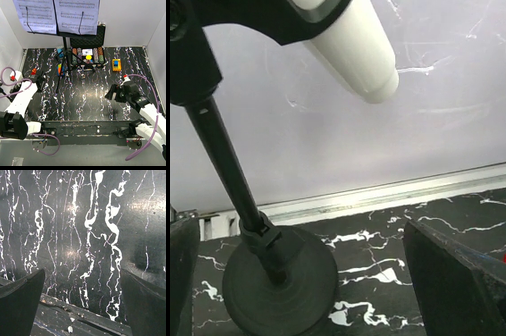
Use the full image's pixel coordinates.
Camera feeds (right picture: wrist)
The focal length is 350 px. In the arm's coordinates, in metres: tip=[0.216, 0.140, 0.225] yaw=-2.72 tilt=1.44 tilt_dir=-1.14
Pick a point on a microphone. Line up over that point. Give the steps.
Microphone: at (338, 23)
Where the gripper would land: (316, 323)
Offset right in the image ~ 0.017 m
Offset up in the image ~ 0.055 m
Image right, in the arm's axes = (cos(yaw), sin(yaw)) = (cos(-2.72), sin(-2.72)) = (-0.912, -0.409)
Image up, in the arm's axes = (-sin(yaw), cos(yaw)) = (0.409, -0.912)
Move = offset right * image right + offset up * image up = 0.017 * (-0.912, -0.409) + 0.055 * (0.409, -0.912) = (0.007, -0.057) m
Target = tip + move = (0.216, 0.140) + (0.007, -0.057) = (0.223, 0.083) m
Distance to move = sqrt(0.007**2 + (-0.057)**2) = 0.057 m
Lined up before the move (within 0.02 m)? 0.057 >= 0.02, so no
